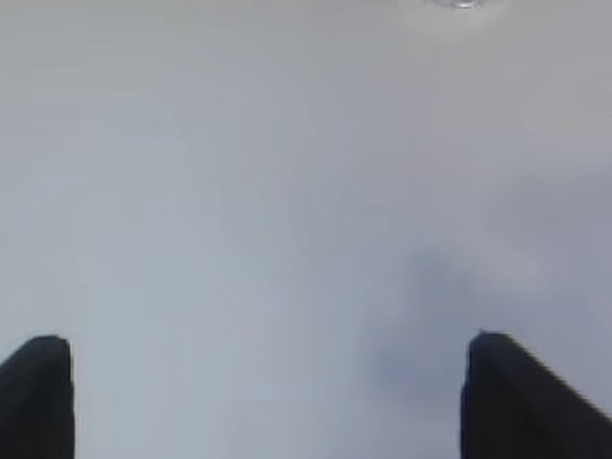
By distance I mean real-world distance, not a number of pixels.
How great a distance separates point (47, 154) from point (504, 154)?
243mm

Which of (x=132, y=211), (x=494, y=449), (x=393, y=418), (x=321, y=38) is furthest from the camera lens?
(x=321, y=38)

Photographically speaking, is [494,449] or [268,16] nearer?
[494,449]

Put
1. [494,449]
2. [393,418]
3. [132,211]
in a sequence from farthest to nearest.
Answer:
[132,211], [393,418], [494,449]

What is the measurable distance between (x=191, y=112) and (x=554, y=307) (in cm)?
21.1

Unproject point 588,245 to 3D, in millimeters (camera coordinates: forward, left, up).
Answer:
(435, -141, -8)

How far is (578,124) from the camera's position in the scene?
0.463m

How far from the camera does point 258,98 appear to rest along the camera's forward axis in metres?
0.460

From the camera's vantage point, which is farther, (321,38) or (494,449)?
(321,38)

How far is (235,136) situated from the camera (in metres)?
0.450

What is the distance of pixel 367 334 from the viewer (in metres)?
0.412

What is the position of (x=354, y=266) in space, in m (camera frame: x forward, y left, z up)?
(0.425, -0.024, -0.018)

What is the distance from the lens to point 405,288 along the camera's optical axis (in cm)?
42.2

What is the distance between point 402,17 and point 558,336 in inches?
7.74

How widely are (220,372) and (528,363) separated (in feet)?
0.995

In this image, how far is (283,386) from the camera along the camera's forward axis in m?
0.400

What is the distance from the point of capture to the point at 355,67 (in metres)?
0.471

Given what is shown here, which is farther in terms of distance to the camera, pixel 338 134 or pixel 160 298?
pixel 338 134

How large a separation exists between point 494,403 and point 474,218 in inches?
13.29

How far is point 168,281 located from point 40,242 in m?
0.070

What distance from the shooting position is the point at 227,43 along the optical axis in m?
0.473

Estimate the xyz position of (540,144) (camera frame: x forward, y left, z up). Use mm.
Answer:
(457, -124, 46)

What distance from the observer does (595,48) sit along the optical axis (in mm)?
482
